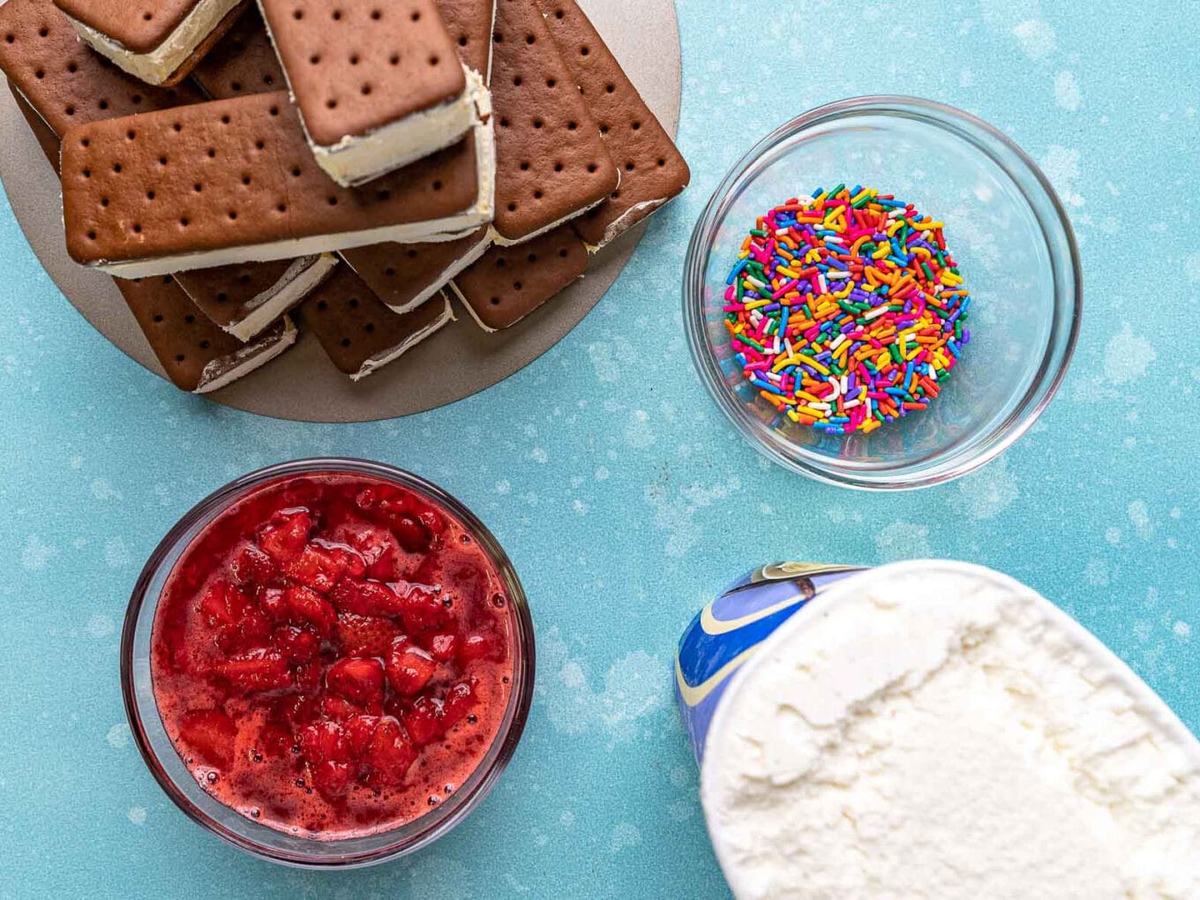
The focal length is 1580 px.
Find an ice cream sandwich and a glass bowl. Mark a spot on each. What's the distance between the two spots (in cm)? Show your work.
Ice cream sandwich: at (246, 190), depth ≈ 42.6 cm
Glass bowl: at (233, 819), depth ≈ 45.9 cm
Offset in the image plane ≈ 17.7 cm
Depth offset = 45.9 − 42.6 = 3.3 cm
Straight-line distance = √(offset in the image plane² + depth offset²) = √(17.7² + 3.3²) = 18.0 cm
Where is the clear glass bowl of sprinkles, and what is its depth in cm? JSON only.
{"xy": [986, 254], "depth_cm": 50.0}
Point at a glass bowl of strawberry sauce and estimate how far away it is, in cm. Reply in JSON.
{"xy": [326, 662], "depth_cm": 45.2}
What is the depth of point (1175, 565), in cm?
50.6
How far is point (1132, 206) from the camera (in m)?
0.505
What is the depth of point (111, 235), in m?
0.430
